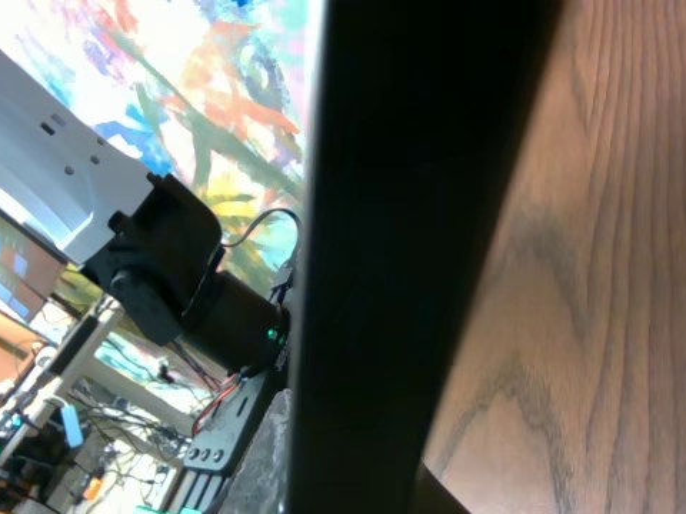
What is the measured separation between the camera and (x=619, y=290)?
203 millimetres

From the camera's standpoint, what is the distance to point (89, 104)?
1.108 meters

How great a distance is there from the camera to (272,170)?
3.543 feet

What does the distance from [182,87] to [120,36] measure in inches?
6.07

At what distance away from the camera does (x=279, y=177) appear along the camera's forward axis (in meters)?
1.089

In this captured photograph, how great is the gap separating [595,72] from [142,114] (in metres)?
1.027

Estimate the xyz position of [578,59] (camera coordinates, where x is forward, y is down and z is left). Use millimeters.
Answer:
(346, -144, -170)

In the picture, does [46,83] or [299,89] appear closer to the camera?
[299,89]

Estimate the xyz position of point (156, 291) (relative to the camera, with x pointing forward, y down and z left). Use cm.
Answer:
(28.8, 2.2, 11.9)

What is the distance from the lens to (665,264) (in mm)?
196

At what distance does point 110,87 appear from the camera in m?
1.042

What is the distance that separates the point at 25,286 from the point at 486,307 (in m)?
2.138

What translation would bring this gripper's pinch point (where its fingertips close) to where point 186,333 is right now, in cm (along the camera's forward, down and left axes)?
(22.0, 1.8, 10.2)

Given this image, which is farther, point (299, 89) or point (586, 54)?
point (299, 89)

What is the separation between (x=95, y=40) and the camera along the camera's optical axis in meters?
0.949

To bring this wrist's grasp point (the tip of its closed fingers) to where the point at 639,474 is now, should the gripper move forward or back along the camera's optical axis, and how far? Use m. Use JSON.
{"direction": "back", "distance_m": 0.028}

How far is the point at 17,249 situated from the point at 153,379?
4.059 ft

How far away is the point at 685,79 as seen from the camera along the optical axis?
255mm

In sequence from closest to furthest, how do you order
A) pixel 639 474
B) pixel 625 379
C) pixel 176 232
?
pixel 639 474
pixel 625 379
pixel 176 232

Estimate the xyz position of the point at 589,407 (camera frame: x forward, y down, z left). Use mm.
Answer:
(181, 57, -93)

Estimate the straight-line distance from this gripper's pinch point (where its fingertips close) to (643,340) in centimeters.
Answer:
14.9

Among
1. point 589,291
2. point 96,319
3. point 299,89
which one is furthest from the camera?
point 96,319

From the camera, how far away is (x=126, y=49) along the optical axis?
943 millimetres

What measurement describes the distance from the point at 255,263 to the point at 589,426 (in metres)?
1.263

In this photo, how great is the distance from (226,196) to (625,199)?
1.090m

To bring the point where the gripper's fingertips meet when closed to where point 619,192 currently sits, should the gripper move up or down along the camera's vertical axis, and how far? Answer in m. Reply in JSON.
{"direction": "up", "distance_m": 0.067}

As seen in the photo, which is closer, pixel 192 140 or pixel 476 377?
pixel 476 377
